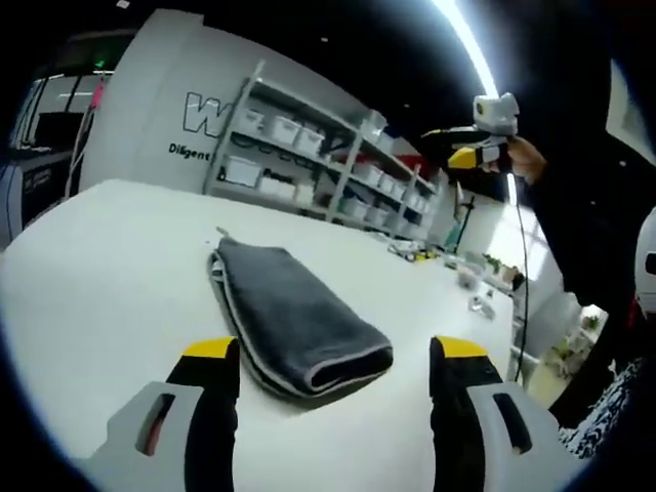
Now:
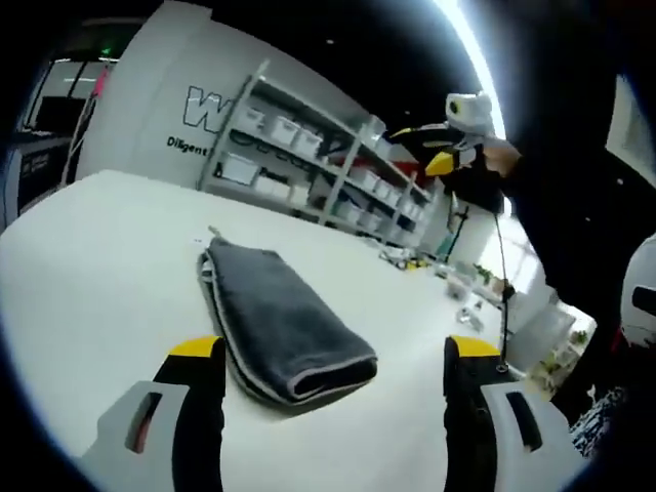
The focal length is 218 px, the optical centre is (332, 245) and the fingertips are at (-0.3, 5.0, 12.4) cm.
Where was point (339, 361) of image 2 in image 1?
[356, 351]
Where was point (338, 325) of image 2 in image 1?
[352, 317]
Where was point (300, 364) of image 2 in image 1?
[316, 355]
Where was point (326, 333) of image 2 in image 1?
[341, 325]
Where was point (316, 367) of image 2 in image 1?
[332, 358]
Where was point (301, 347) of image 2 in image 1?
[317, 340]
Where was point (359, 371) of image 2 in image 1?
[375, 360]
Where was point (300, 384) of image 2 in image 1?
[317, 376]
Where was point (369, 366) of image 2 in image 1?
[385, 355]
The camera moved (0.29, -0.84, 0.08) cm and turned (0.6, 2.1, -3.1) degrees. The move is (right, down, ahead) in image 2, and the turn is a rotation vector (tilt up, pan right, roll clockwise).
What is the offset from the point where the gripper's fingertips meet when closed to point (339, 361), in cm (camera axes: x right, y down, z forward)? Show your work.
Same point in image 1: (356, 351)
Lens distortion: small
Without the rotation = (356, 351) rotated by (-0.6, -2.1, 3.1) degrees = (342, 354)
Shift in y = 354 - 361 = -7 px, too small to triangulate
Depth ≈ 21.0 cm
Right of the camera ≈ 0.8 cm
Down from the camera ≈ 12.5 cm
From the fingertips = (right, down, depth) - fingertips = (0.8, 12.5, 21.0) - (-0.3, 5.0, 12.4) = (1.1, 7.5, 8.6) cm
Would closing now pinch that exact spot? no
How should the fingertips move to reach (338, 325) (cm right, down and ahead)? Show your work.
Same point in image 1: (352, 317)
Lens distortion: small
Without the rotation = (352, 317) rotated by (-0.6, -2.1, 3.1) degrees = (340, 320)
Shift in y = 320 - 325 = -5 px, too small to triangulate
Depth ≈ 29.4 cm
Right of the camera ≈ 0.9 cm
Down from the camera ≈ 11.4 cm
From the fingertips = (right, down, depth) - fingertips = (0.9, 11.4, 29.4) - (-0.3, 5.0, 12.4) = (1.2, 6.4, 17.0) cm
Would closing now pinch that exact spot? no
